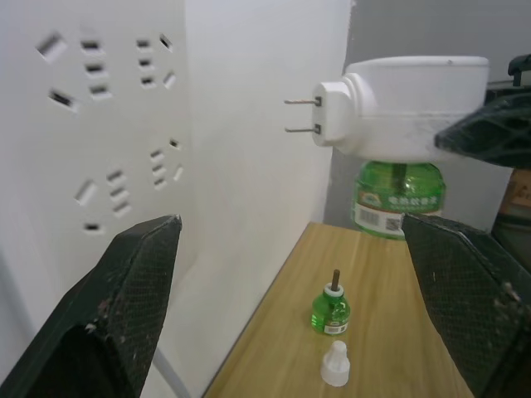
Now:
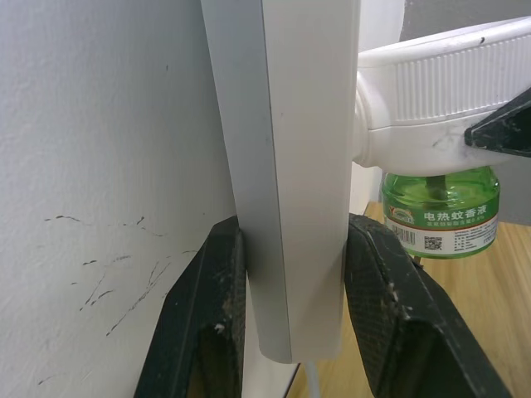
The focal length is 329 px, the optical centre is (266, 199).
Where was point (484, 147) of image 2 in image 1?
moved
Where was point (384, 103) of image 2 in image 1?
moved
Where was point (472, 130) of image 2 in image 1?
moved
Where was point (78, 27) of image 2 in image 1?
out of view
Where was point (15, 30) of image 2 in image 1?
out of view
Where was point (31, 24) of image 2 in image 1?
out of view
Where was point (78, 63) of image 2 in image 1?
out of view
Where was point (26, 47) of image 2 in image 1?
out of view
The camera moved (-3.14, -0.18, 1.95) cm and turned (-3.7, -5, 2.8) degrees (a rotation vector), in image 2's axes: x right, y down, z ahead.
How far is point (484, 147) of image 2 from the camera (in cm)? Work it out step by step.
In image 1: it moved, so can't triangulate
Estimated depth ≈ 9.3 cm
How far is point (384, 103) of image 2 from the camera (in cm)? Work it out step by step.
In image 1: it moved, so can't triangulate
Estimated depth ≈ 9.6 cm
